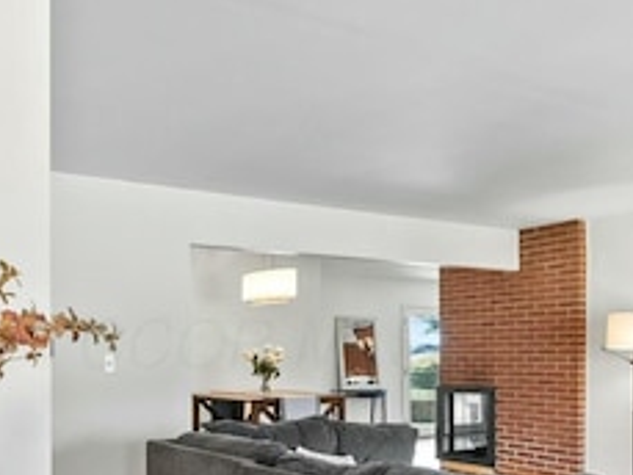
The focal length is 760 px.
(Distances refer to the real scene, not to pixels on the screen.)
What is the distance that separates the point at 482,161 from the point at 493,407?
9.63 feet

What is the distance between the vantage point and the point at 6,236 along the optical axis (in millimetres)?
1382

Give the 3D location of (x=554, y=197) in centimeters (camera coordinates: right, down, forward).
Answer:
(152, -22, 513)

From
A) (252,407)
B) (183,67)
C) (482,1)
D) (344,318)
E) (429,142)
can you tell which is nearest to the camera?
(482,1)

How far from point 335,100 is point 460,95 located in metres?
0.49

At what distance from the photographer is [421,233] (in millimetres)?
5830

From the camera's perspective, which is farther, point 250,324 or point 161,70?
point 250,324

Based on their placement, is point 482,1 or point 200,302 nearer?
point 482,1

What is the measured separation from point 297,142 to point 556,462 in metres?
3.63

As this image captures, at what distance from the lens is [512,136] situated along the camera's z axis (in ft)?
12.2

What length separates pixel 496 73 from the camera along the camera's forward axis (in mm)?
2907

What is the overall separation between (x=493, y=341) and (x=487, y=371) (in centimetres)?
26

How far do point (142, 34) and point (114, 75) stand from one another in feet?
1.30

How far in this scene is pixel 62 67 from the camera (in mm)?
2759

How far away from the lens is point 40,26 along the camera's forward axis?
1.49 meters

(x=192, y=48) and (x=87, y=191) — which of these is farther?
(x=87, y=191)

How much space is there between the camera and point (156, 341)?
14.9 ft

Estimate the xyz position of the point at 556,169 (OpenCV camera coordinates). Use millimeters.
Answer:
(1302, -341, 4385)

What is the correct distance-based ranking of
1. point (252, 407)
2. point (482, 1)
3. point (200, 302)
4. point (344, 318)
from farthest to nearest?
point (344, 318) → point (200, 302) → point (252, 407) → point (482, 1)

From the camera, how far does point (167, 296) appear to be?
461 centimetres

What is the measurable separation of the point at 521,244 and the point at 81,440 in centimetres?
391

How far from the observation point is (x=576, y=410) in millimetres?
5778

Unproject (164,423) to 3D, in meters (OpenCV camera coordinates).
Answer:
(-0.97, 1.18, 4.59)
